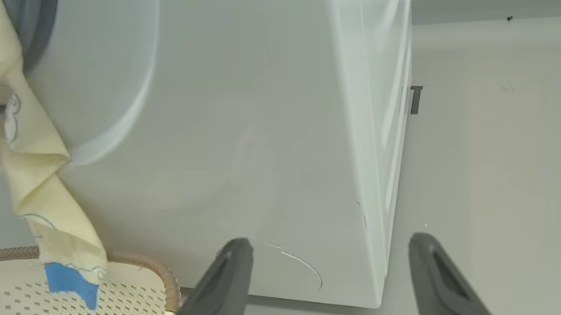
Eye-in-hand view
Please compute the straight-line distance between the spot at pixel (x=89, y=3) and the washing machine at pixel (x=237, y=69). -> Measured point to point, the spot at pixel (x=89, y=3) and the washing machine at pixel (x=237, y=69) are 9.9 centimeters apart.
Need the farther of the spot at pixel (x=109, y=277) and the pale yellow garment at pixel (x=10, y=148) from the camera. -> Between the spot at pixel (x=109, y=277) and the pale yellow garment at pixel (x=10, y=148), the greater distance from the camera belongs to the spot at pixel (x=109, y=277).
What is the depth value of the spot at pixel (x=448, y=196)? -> From the viewpoint of this photo, the spot at pixel (x=448, y=196) is 51.0 centimeters away.
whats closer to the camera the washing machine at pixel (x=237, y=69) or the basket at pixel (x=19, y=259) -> Of the basket at pixel (x=19, y=259) and the washing machine at pixel (x=237, y=69), the one nearer the lens is the washing machine.
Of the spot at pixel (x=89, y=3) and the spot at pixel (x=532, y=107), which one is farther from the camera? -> In this photo, of the spot at pixel (x=532, y=107) and the spot at pixel (x=89, y=3), the more distant one is the spot at pixel (x=532, y=107).
